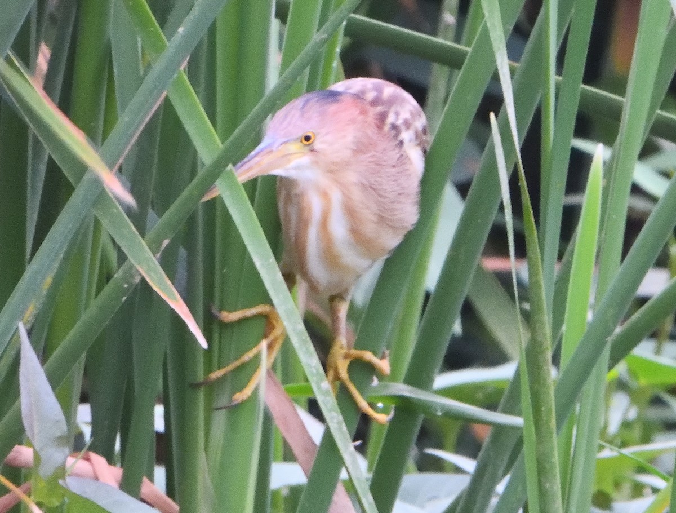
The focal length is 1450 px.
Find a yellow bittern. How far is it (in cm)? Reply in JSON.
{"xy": [338, 202], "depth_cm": 65.3}
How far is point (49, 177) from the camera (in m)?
0.585
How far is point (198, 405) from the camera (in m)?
0.531
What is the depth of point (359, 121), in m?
0.663
